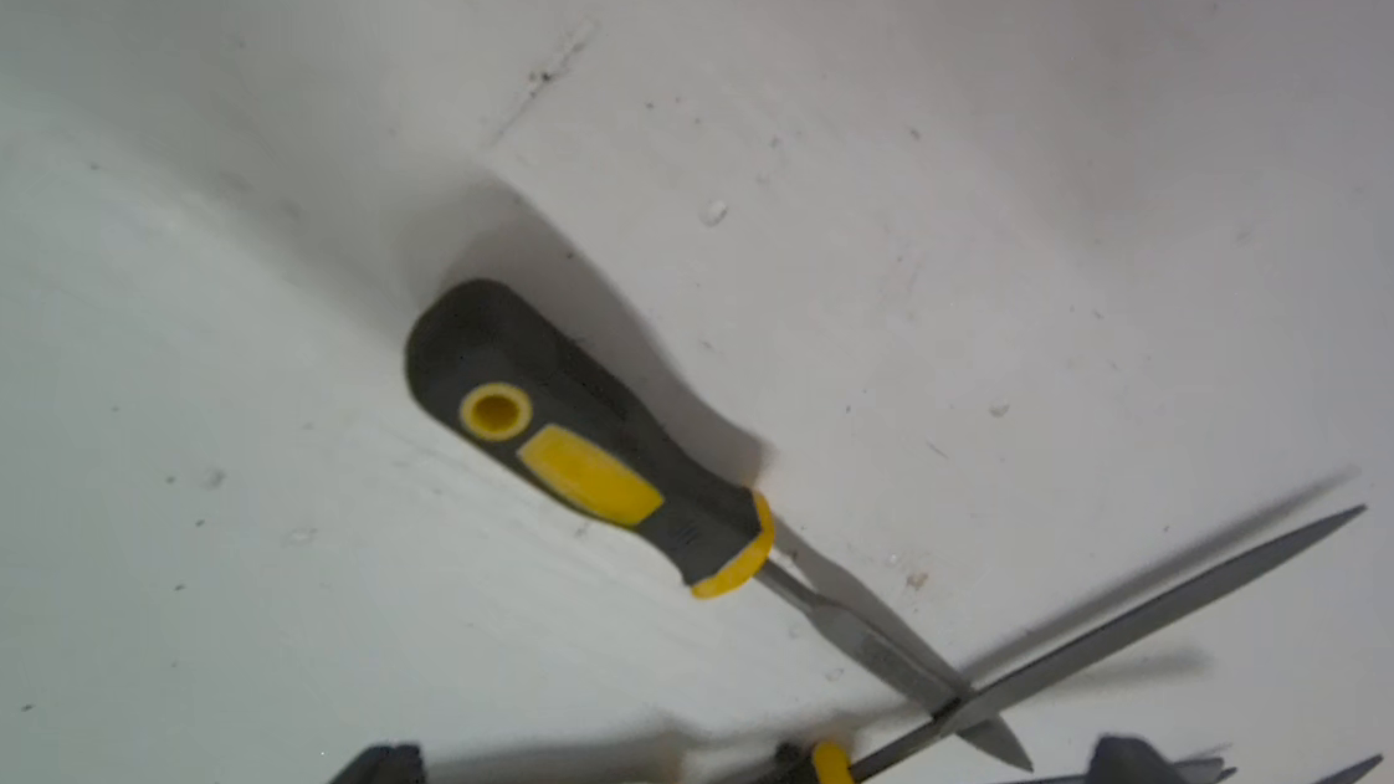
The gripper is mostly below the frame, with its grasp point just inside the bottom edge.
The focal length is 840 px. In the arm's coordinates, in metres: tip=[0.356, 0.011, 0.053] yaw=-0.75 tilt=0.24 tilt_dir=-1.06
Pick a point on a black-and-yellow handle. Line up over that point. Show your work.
Black-and-yellow handle: at (498, 373)
Spot straight below the gripper: (712, 550)
Offset right in the picture ≈ -0.025 m
Offset up in the picture ≈ 0.037 m
Picture right, in the arm's axes = (cos(yaw), sin(yaw)) = (cos(-0.75), sin(-0.75)) = (0.732, -0.682)
Picture up, in the arm's axes = (-sin(yaw), cos(yaw)) = (0.682, 0.732)
Move = offset right × picture right + offset up × picture up = -0.025 × (0.732, -0.682) + 0.037 × (0.682, 0.732) = (0.007, 0.044) m
Target = tip + move = (0.356, 0.011) + (0.007, 0.044) = (0.363, 0.055) m
Distance to move = √(0.007² + 0.044²) = 0.045 m
Lined up already (within 0.02 m)? 0.045 ≥ 0.02, so no
